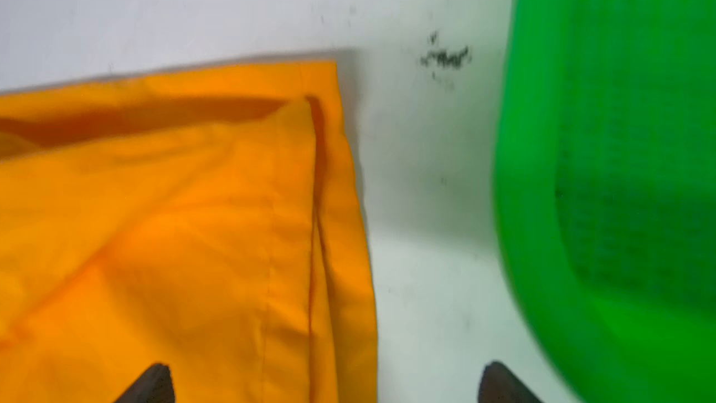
In a right-to-left scan of the image, is the orange cloth at <42, 241> met before or after the midpoint?
Answer: After
Would the NumPy slice img[:, img.shape[1] // 2:] include the part of the basket at <678, 158>?
Answer: Yes
